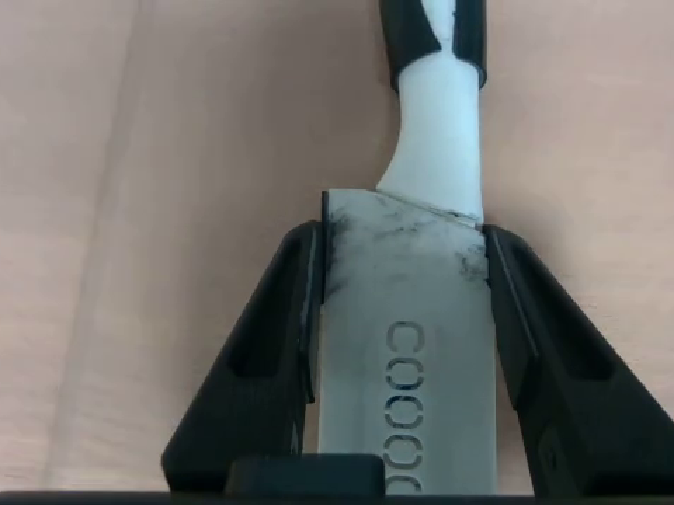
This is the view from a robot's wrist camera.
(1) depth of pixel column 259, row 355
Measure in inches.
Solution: 3.7 inches.
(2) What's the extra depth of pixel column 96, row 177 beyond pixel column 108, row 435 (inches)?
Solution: Looks like 1.1 inches.
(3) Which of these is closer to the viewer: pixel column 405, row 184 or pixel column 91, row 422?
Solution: Closer: pixel column 405, row 184
